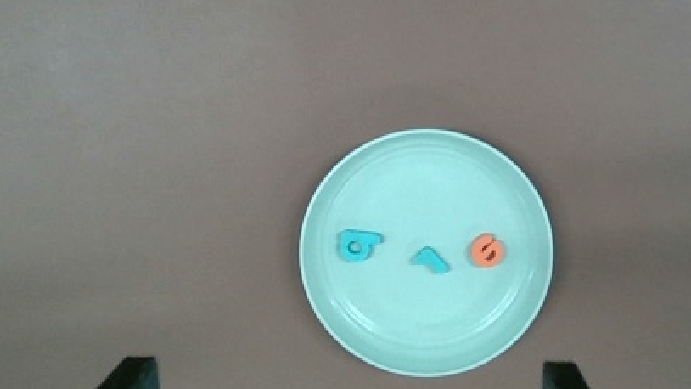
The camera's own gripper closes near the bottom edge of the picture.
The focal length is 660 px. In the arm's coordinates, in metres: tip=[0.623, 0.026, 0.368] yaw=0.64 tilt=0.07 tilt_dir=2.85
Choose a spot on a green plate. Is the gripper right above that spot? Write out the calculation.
Green plate: at (426, 155)
Where the gripper would land: (401, 182)
Error right in the image ≈ 0.021 m
Error up in the image ≈ 0.022 m
Image right, in the arm's axes = (cos(yaw), sin(yaw)) = (cos(0.64), sin(0.64)) = (0.802, 0.597)
Image up, in the arm's axes = (-sin(yaw), cos(yaw)) = (-0.597, 0.802)
Move = error right × image right + error up × image up = 0.021 × (0.802, 0.597) + 0.022 × (-0.597, 0.802) = (0.004, 0.030) m
Goal = tip + move = (0.623, 0.026) + (0.004, 0.030) = (0.627, 0.056) m
Length of the move = √(0.004² + 0.030²) = 0.030 m
Lined up (within 0.02 m)? 0.030 ≥ 0.02, so no
